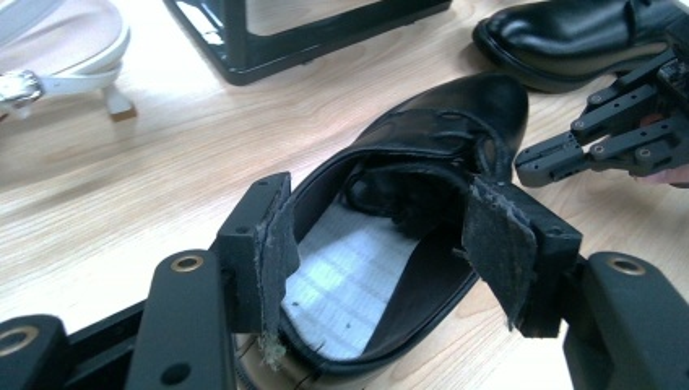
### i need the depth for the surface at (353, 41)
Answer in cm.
That's 32.2 centimeters.

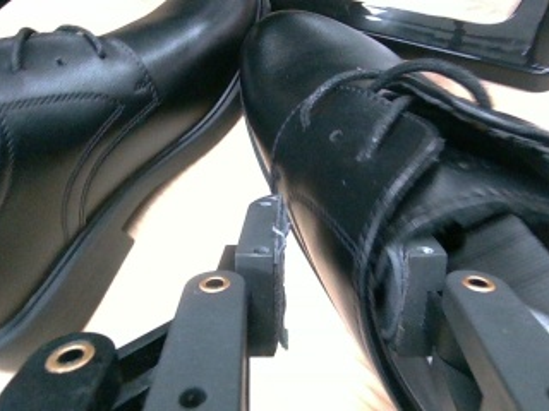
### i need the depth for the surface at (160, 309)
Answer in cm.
That's 19.9 centimeters.

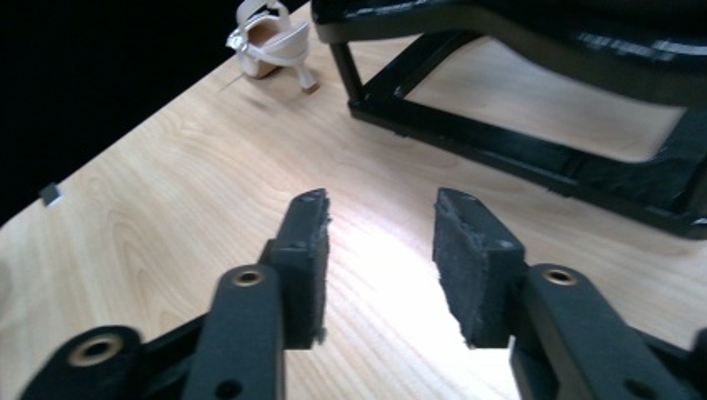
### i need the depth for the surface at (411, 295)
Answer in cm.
That's 21.2 centimeters.

